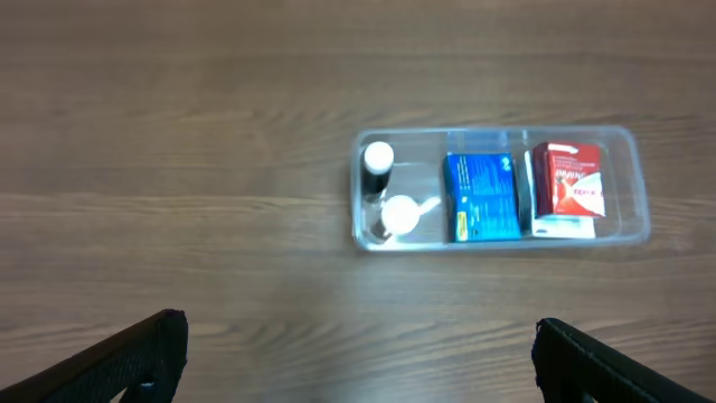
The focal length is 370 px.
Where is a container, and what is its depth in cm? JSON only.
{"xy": [426, 235], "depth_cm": 47.6}
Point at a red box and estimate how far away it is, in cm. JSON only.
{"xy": [567, 175], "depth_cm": 41.5}
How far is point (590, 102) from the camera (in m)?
0.522
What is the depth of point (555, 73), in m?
0.530
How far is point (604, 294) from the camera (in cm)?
46.9
